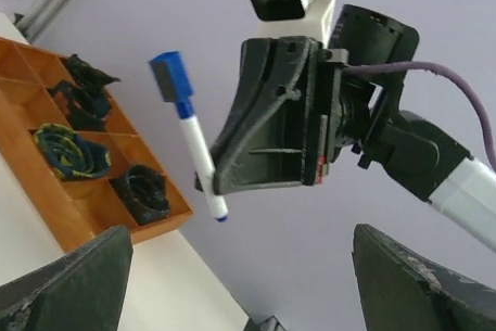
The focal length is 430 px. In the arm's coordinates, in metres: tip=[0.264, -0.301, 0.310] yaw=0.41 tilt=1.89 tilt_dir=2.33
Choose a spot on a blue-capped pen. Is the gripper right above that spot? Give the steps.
Blue-capped pen: at (166, 65)
Going straight down, the gripper lands: below the image
Offset right in the image ~ -0.058 m
Offset up in the image ~ 0.081 m
Image right, in the arm's axes = (cos(yaw), sin(yaw)) = (cos(0.41), sin(0.41)) = (0.917, 0.399)
Image up, in the arm's axes = (-sin(yaw), cos(yaw)) = (-0.399, 0.917)
Move = offset right * image right + offset up * image up = -0.058 * (0.917, 0.399) + 0.081 * (-0.399, 0.917) = (-0.086, 0.051) m
Goal = tip + move = (0.264, -0.301) + (-0.086, 0.051) = (0.178, -0.250) m
Length of the move = sqrt((-0.086)**2 + 0.051**2) = 0.100 m
Lined up (within 0.02 m)? 0.100 >= 0.02, so no
